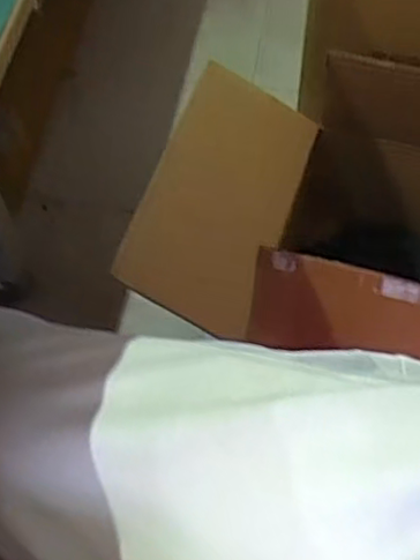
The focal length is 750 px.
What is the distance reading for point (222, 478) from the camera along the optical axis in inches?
14.95

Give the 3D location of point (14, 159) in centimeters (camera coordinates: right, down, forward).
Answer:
(-45.9, -28.2, 171.2)

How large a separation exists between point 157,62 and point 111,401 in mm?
1413

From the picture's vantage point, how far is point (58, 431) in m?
0.415

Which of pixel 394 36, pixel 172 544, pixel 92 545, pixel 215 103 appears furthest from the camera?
pixel 394 36

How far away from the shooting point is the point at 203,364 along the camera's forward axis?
1.354 ft

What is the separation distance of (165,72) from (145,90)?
63mm

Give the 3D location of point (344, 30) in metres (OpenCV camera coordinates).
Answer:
(0.181, -0.337, 1.012)

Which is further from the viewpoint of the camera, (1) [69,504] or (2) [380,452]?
(1) [69,504]

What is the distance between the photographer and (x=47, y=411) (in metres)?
0.418

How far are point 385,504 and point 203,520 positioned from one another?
90mm

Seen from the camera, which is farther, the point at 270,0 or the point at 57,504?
the point at 270,0

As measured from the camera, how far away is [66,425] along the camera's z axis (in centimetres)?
41.4

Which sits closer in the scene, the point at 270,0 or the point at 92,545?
the point at 92,545

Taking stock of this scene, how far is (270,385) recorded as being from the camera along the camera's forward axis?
0.392m

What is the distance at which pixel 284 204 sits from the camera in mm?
869

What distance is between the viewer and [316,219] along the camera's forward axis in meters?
1.130

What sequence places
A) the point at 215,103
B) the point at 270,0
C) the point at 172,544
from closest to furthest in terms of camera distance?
the point at 172,544, the point at 215,103, the point at 270,0

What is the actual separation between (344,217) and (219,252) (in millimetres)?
354

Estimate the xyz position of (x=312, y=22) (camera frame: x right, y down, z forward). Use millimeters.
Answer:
(136, -344, 996)

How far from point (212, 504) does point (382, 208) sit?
782mm

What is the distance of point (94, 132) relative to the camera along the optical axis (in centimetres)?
175.6

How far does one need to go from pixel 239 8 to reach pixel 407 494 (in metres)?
1.199
